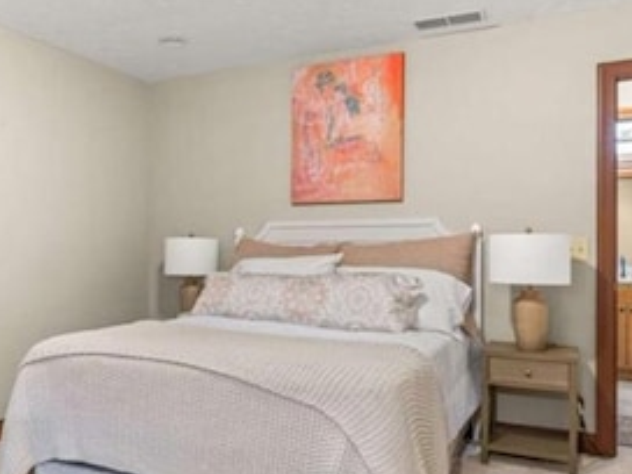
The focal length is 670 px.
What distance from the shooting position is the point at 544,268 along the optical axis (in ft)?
11.8

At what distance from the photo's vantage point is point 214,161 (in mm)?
4894

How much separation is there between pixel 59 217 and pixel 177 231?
3.38 feet

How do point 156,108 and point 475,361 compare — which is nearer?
point 475,361

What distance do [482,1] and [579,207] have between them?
1257 millimetres

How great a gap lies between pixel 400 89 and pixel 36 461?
306cm

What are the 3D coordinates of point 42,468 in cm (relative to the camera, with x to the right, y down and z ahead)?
(-114, 97, 260)

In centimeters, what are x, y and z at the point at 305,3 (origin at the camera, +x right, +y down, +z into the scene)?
(-8, -124, 366)

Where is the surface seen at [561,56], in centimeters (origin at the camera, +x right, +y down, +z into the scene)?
(133, -100, 406)

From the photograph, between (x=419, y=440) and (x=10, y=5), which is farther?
(x=10, y=5)

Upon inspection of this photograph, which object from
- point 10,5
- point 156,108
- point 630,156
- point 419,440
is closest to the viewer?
point 419,440

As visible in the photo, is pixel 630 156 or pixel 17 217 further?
pixel 630 156

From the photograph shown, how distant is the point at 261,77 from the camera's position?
4.77 meters

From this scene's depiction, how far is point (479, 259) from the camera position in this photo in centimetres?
414

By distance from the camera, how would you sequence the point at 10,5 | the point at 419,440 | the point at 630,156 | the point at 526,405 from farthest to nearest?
1. the point at 630,156
2. the point at 526,405
3. the point at 10,5
4. the point at 419,440

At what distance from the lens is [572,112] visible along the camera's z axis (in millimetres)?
4039

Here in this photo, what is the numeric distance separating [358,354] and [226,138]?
271 centimetres

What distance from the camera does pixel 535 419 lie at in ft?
13.4

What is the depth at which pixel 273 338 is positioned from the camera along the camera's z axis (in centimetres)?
298

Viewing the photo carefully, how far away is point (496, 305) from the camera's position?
163 inches

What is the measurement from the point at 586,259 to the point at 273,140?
82.5 inches

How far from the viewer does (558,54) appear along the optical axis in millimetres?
4068

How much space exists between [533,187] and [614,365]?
3.55ft
